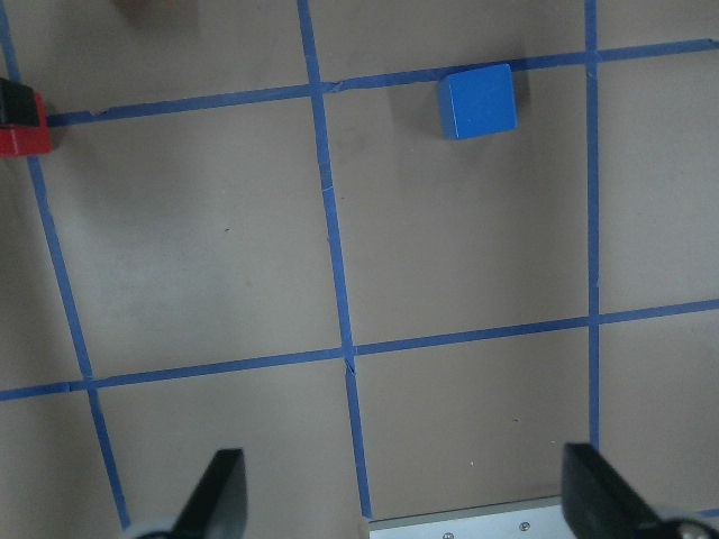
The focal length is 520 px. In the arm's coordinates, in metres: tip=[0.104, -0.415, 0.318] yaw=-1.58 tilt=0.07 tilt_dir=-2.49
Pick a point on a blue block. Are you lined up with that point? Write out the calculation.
Blue block: at (478, 107)
Where the gripper would land: (360, 274)
Gap right in the picture: about 0.093 m
Gap up in the picture: about 0.138 m
Picture right, in the arm's axes = (cos(yaw), sin(yaw)) = (cos(-1.58), sin(-1.58)) = (-0.009, -1.000)
Picture up, in the arm's axes = (-sin(yaw), cos(yaw)) = (1.000, -0.009)
Move = gap right * picture right + gap up * picture up = 0.093 * (-0.009, -1.000) + 0.138 * (1.000, -0.009) = (0.137, -0.094) m
Target = tip + move = (0.104, -0.415) + (0.137, -0.094) = (0.241, -0.509) m
Length of the move = sqrt(0.137^2 + (-0.094)^2) = 0.166 m
Lined up (within 0.02 m)? 0.166 >= 0.02, so no
